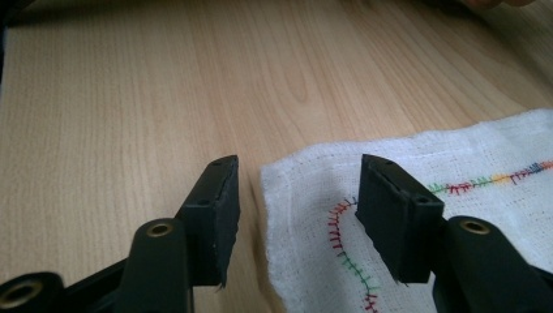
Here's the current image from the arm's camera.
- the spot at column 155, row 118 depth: 123 millimeters
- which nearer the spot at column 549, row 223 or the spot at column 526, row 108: the spot at column 549, row 223
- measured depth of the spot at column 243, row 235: 105 millimeters
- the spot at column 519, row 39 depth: 177 millimeters
